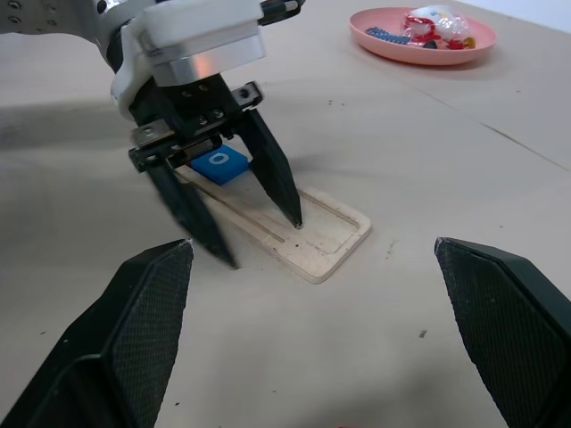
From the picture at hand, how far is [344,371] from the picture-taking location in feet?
0.51

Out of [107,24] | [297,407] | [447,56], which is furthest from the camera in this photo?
[447,56]

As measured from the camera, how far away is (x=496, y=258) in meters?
0.08

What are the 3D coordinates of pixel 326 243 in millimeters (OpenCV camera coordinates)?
(27, 18, 211)

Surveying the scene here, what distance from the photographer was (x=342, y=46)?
46.0cm

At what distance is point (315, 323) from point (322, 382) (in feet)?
0.09

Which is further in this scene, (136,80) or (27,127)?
(27,127)

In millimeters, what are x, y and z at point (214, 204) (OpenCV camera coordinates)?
(-44, -6, 232)

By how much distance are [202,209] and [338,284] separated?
0.278ft

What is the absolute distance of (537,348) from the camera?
0.06 m

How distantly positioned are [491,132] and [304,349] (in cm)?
26.6

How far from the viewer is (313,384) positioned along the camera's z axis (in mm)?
153

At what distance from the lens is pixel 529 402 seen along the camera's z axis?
64 millimetres

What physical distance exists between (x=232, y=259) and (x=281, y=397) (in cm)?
7.8

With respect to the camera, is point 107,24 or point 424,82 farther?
point 424,82

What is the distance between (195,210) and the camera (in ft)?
0.62

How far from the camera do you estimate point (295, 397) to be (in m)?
0.15
